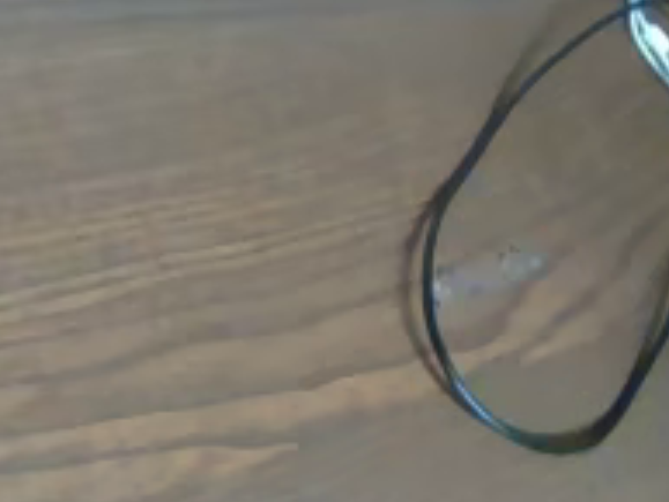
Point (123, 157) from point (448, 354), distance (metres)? 0.174 meters
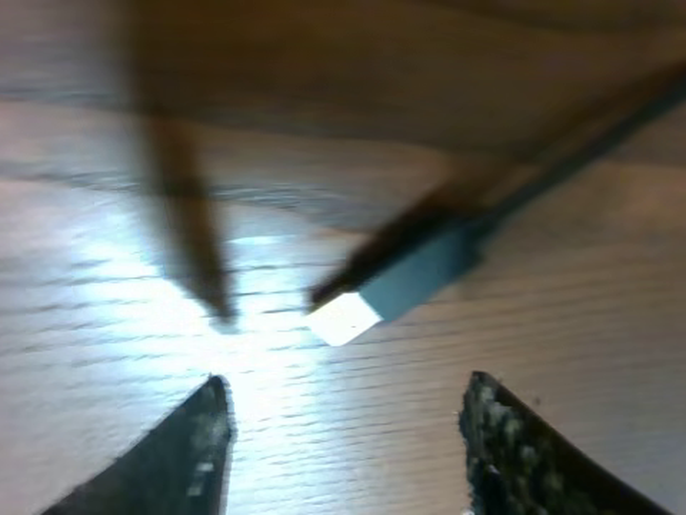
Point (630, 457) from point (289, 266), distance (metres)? 0.150 meters
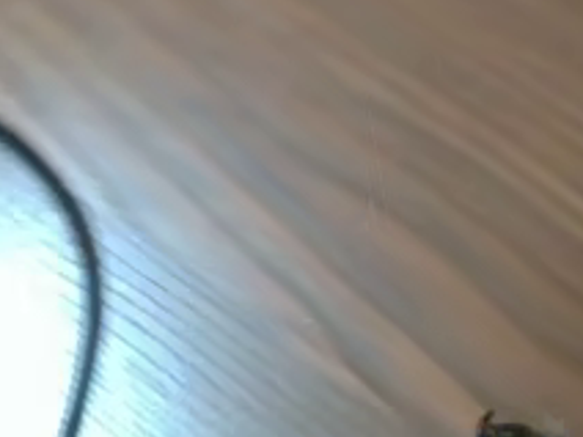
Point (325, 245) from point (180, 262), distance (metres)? 0.047 meters
